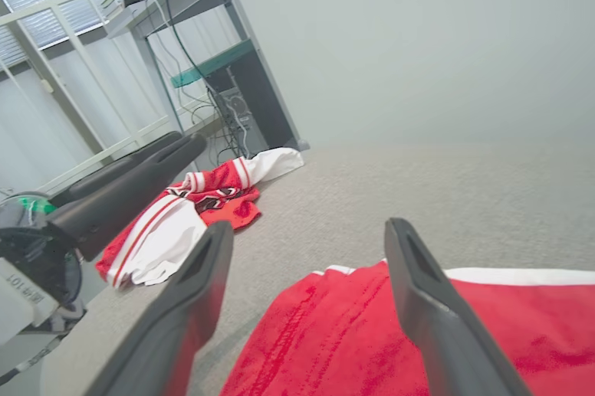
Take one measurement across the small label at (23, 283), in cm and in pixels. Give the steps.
Actual span ≈ 3.0 cm
Edges: (7, 261), (48, 317)
Apparent span = √((48 − 7)² + (317 − 261)²) = 69 px
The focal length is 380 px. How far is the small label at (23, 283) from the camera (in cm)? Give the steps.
Depth = focal length × actual span ÷ apparent span = 380 × 3.0 ÷ 69 = 16.5 cm
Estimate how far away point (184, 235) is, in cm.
44.0
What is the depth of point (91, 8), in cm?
242.2
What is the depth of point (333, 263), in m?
0.313
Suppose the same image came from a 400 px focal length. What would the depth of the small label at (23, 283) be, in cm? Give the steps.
Depth = focal length × actual span ÷ apparent span = 400 × 3.0 ÷ 69 = 17.4 cm
